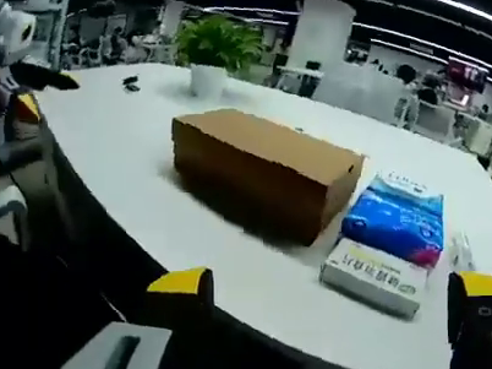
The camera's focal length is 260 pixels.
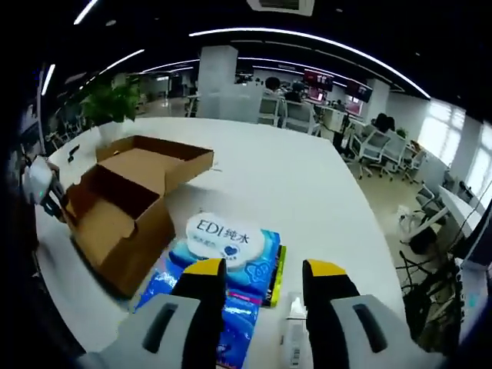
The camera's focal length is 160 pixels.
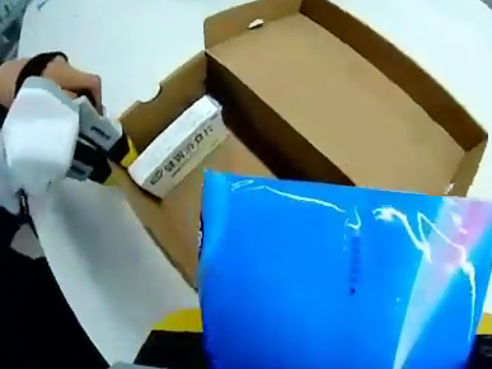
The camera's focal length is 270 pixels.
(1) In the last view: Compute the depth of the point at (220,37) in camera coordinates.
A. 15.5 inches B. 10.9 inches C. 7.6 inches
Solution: B.
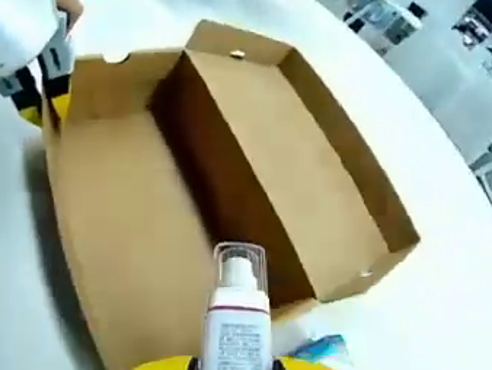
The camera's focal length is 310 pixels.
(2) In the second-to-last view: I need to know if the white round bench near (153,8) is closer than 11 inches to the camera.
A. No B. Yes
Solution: A.
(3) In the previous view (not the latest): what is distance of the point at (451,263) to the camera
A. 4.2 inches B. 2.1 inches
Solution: B.
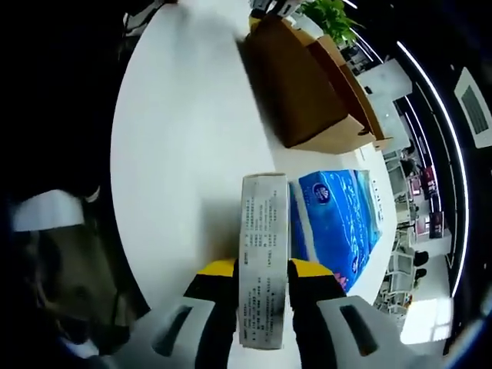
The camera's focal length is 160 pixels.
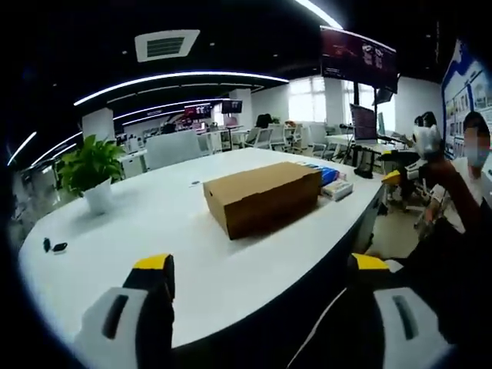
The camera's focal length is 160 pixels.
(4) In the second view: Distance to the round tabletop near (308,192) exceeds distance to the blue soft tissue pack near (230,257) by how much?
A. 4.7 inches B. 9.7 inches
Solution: B.
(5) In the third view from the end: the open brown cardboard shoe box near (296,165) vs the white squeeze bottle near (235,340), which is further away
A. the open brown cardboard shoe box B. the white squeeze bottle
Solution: A.
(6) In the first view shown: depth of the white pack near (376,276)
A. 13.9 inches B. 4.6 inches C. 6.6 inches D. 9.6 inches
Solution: D.
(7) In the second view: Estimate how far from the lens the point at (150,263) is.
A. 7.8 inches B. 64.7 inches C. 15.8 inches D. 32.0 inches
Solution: A.
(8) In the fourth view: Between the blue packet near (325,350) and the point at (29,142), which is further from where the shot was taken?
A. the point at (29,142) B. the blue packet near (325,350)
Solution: A.
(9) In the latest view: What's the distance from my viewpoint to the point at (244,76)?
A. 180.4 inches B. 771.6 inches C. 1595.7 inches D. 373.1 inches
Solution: A.
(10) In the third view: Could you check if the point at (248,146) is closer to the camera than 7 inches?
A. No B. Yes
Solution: A.
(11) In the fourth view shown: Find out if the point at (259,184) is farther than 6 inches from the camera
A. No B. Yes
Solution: B.
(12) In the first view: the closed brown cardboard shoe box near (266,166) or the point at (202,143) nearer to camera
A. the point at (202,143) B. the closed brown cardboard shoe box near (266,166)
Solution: B.
